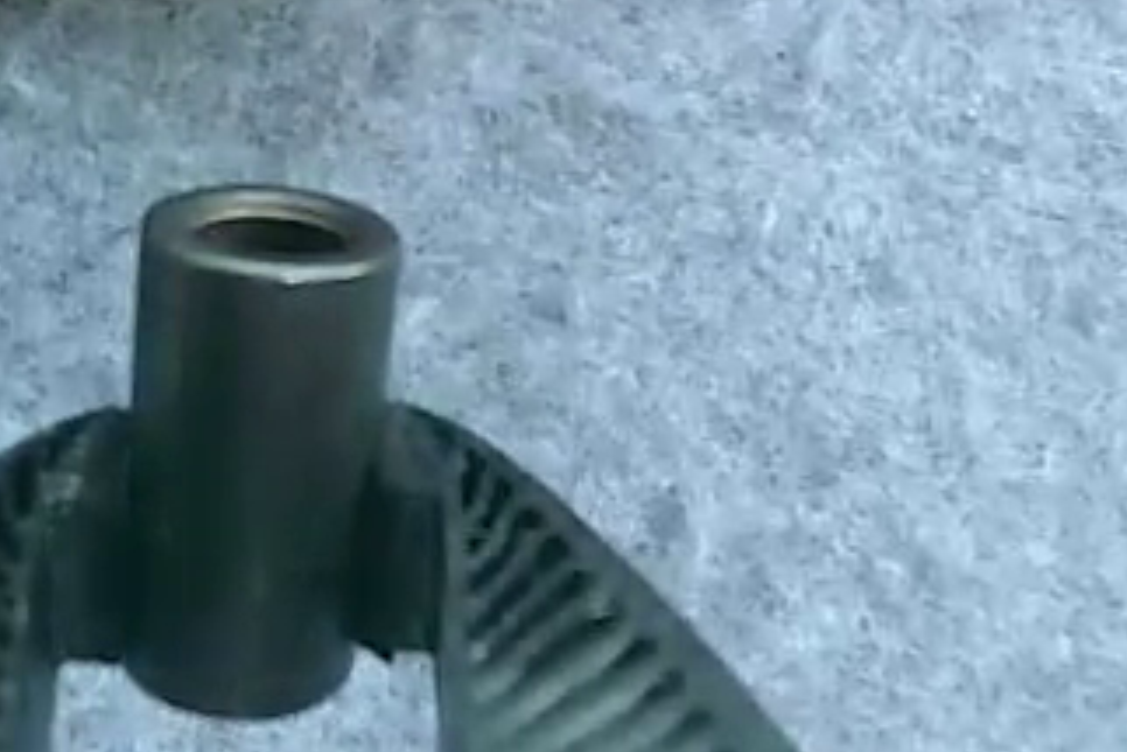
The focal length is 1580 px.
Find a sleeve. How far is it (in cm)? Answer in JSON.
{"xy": [260, 414], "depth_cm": 11.1}
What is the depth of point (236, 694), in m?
0.117
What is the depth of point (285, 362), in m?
0.110
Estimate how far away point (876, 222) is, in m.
0.215
